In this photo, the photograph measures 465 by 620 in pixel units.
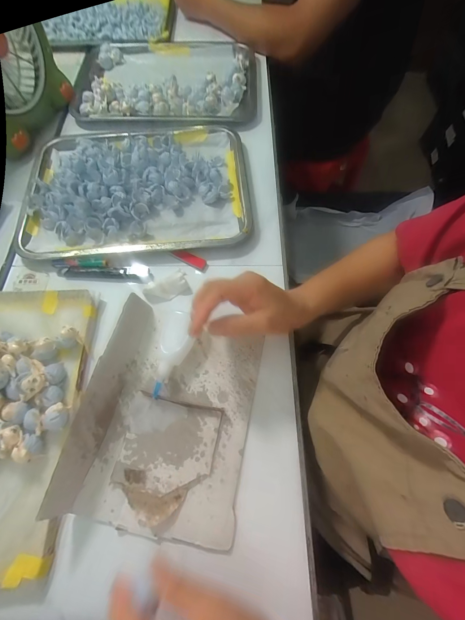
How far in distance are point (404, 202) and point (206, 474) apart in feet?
2.939

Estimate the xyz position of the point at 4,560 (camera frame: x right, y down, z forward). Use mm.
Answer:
(-218, 241, 267)

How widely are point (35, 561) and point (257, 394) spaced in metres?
0.270

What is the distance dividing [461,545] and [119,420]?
30.8 cm

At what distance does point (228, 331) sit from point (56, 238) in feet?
1.045

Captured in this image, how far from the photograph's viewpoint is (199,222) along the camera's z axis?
439 mm

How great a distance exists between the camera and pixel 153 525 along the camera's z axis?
0.909 ft

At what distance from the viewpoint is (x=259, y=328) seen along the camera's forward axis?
0.920ft

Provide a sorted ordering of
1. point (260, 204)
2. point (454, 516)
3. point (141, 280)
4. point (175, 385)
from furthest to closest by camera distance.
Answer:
point (260, 204) → point (141, 280) → point (175, 385) → point (454, 516)

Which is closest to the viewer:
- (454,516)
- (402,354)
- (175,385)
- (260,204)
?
(454,516)

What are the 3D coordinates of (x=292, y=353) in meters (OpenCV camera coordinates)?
(0.076, 0.056, 0.356)

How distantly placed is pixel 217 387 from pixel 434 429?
0.699ft

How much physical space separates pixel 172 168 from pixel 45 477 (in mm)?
455

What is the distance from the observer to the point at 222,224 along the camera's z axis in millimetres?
438

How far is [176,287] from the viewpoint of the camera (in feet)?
1.268

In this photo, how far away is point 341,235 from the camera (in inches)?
34.52

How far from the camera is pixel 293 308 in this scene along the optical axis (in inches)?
11.67

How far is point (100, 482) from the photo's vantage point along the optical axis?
295 mm

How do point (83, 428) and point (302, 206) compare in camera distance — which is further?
point (302, 206)

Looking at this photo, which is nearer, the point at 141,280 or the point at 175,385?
the point at 175,385

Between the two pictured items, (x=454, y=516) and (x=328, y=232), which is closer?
(x=454, y=516)

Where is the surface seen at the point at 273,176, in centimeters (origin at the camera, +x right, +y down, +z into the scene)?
(7.0, -22.6, 47.0)

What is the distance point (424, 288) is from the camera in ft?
0.807
